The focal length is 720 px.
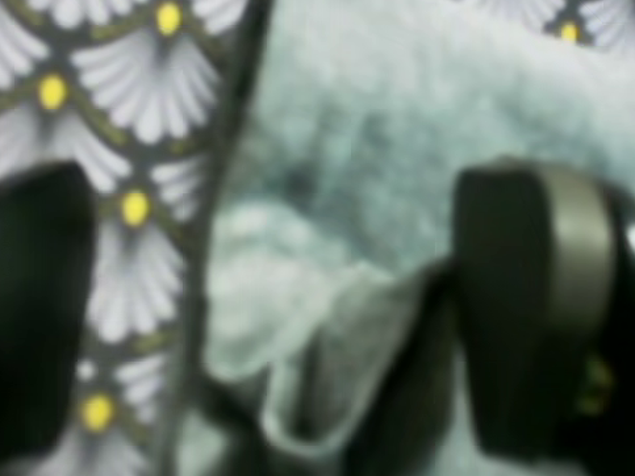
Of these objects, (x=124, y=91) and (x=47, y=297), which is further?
(x=124, y=91)

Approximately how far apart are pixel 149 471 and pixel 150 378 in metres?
0.017

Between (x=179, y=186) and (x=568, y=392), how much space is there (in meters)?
0.080

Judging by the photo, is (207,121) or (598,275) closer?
(598,275)

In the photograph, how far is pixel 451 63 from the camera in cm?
12.5

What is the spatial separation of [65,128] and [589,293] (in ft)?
0.309

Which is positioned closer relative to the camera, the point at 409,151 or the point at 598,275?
the point at 598,275

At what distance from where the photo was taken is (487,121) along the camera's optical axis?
0.130 meters

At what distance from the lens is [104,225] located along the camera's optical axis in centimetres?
13.0

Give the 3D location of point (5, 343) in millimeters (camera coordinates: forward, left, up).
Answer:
(81, 36, -12)

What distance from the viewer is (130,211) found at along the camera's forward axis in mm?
131

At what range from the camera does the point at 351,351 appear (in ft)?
0.407

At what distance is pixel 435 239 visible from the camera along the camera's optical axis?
13.4 cm

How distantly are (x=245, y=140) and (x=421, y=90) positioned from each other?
31mm

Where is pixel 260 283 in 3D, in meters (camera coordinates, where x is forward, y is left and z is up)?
(0.125, 0.010, -0.008)

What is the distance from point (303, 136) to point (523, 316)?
0.165ft

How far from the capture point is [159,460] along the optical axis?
0.420ft

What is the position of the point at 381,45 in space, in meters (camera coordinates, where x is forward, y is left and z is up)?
(0.120, -0.010, 0.032)

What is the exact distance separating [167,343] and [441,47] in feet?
0.236

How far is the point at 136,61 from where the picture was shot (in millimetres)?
134

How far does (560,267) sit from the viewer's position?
80mm
